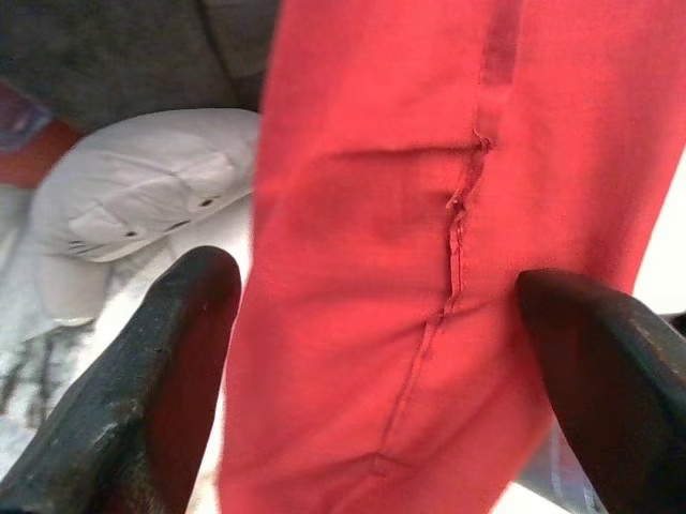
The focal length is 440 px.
the spot at 427,437 to the spot at 538,346 straight line (centimetres): 3.8
the spot at 538,346 distance from viewpoint (centimetres): 9.2
viewer distance to the spot at 452,60 (centimetres): 8.9
the spot at 653,426 depth estimate (centimetres): 6.0
